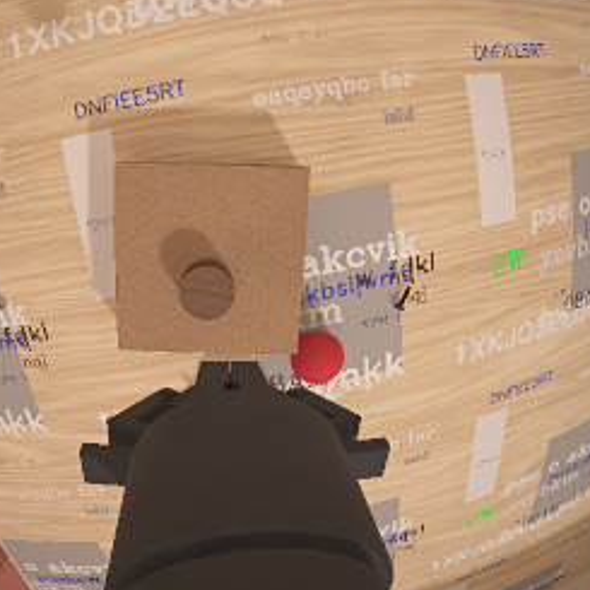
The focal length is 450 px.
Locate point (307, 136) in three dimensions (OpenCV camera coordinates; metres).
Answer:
(0.011, -0.117, 0.321)

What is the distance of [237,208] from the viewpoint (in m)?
0.291

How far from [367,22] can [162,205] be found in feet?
0.692

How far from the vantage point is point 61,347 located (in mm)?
339

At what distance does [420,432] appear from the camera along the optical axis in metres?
0.430

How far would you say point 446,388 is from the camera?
1.374 ft

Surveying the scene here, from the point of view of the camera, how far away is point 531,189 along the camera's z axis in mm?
372

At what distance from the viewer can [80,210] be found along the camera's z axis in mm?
307

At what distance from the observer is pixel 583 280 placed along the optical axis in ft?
1.369

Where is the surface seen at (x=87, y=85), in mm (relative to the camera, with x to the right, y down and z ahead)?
(-148, -152, 279)

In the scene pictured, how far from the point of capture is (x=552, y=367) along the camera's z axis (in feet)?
1.453
